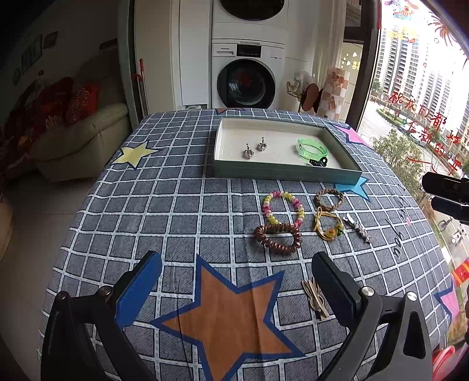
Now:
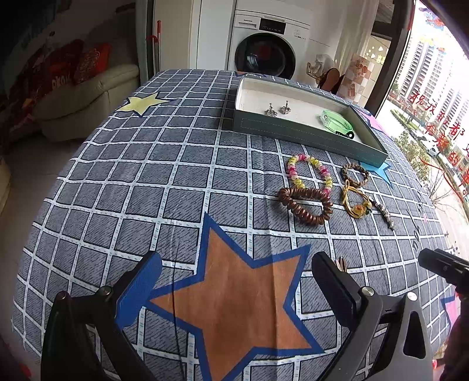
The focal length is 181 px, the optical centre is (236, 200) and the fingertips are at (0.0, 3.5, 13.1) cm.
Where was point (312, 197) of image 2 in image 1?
[283, 231]
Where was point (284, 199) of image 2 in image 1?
[259, 237]
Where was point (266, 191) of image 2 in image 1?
[245, 231]
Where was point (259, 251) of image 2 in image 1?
[241, 280]
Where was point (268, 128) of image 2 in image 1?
[246, 171]
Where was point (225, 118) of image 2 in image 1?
[208, 165]
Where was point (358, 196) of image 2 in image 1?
[331, 219]
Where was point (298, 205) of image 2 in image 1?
[271, 239]
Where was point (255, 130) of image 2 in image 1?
[234, 174]
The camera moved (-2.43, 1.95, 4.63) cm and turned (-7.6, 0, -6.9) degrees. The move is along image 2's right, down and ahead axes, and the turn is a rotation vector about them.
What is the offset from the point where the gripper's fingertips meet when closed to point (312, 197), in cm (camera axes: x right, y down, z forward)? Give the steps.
Match in image 1: (283, 231)
Lens distortion: too large to triangulate
Estimated depth ≈ 18.6 cm
Right of the camera ≈ 8.2 cm
Down from the camera ≈ -0.3 cm
From the fingertips = (right, down, depth) - fingertips = (8.2, -0.3, 18.6) - (0.0, 3.5, 13.1) = (8.2, -3.8, 5.5) cm
Between the fingers? no
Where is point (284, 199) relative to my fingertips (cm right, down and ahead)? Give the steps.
Match in image 1: (259, 237)
Lens distortion: small
Corrected for the turn = (259, 237) rotated by (7.6, 0, 6.9) degrees = (255, 215)
Disparity in x = 255 - 284 = -29 px
Pixels from centre = 255 - 236 = 19 px
Depth = (focal length · move right - pixels from centre · move ahead) / disparity = (181 · (-2.43) - 19 · 4.63) / (-29) = (-439.83 - 87.97) / (-29) = -527.8 / (-29) = 18.2 cm
Right of the camera = (x - centre x) · depth / focal length = (284 - 236) · 18.2 / 181 = 4.8 cm
Down from the camera = (y - centre y) · depth / focal length = (199 - 200) · 18.2 / 181 = -0.1 cm
From the fingertips = (right, down, depth) - fingertips = (4.8, -0.1, 18.2) - (0.0, 3.5, 13.1) = (4.8, -3.6, 5.1) cm
Between the fingers? no
